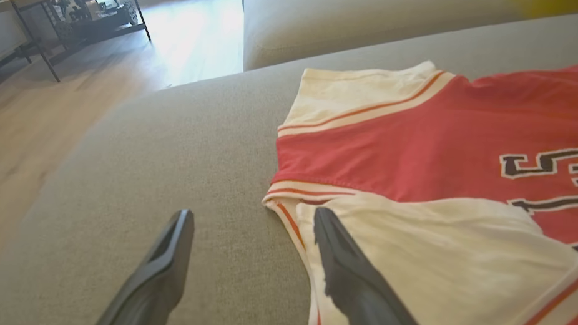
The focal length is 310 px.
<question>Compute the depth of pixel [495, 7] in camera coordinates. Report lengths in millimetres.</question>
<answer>680 millimetres</answer>
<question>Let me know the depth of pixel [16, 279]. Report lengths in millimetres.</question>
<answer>201 millimetres</answer>
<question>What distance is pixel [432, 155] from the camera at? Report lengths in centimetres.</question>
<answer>23.1 centimetres</answer>
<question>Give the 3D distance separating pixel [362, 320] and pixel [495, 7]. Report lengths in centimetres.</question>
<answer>80.9 centimetres</answer>
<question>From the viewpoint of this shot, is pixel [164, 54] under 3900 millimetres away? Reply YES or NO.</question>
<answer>YES</answer>
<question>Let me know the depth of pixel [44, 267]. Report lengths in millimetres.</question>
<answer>204 millimetres</answer>
